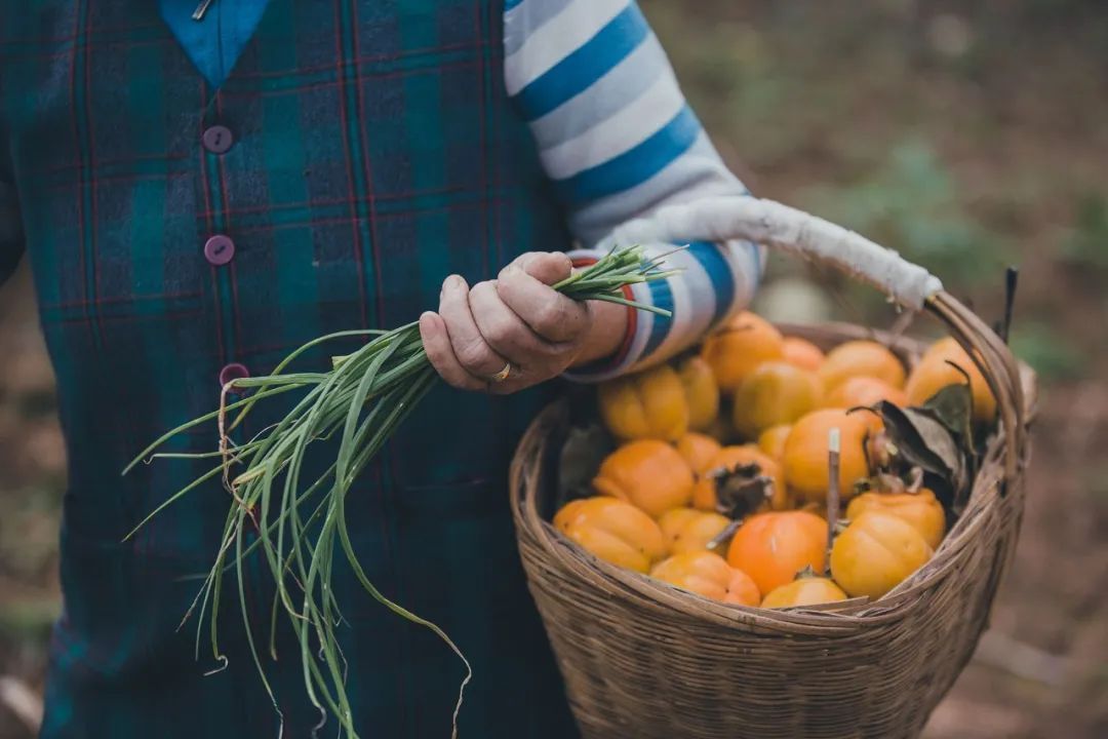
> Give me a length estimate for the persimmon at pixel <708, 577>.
~2.5 in
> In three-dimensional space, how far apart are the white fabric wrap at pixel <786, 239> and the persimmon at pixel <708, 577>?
~8.5 in
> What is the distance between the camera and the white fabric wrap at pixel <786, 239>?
~42.8 in
